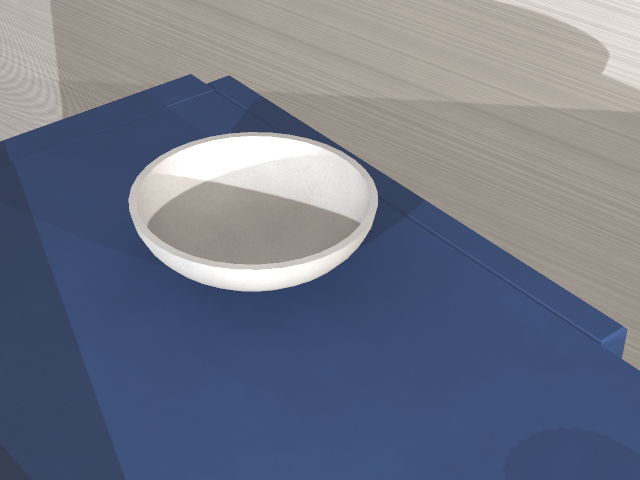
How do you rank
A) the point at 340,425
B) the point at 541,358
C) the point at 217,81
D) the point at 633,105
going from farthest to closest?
the point at 633,105, the point at 217,81, the point at 541,358, the point at 340,425

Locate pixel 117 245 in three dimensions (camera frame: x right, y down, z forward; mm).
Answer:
(-75, 2, 495)

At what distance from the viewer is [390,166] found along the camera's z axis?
0.899 meters

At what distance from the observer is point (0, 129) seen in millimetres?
1191

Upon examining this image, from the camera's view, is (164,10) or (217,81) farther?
(164,10)

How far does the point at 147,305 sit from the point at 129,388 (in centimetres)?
4.3

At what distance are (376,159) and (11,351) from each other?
0.490 m

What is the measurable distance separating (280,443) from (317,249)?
0.098 m

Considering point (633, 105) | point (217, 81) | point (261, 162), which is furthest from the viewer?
point (633, 105)

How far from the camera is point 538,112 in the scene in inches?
31.43

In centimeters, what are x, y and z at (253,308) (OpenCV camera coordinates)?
(-2.3, 2.4, 46.5)

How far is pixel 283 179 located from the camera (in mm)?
514

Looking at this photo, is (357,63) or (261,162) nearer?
(261,162)

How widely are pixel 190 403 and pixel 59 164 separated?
0.511ft

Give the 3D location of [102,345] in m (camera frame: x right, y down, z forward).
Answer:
(-0.073, 0.035, 0.448)

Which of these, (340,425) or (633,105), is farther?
(633,105)

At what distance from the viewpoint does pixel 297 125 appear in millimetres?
569

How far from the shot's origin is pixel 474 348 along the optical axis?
1.474 ft

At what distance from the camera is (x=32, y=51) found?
1105 millimetres

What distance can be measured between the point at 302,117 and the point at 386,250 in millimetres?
448

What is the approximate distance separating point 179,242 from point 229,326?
47mm

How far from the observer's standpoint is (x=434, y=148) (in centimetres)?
86.5

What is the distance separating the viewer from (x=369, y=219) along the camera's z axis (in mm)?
468
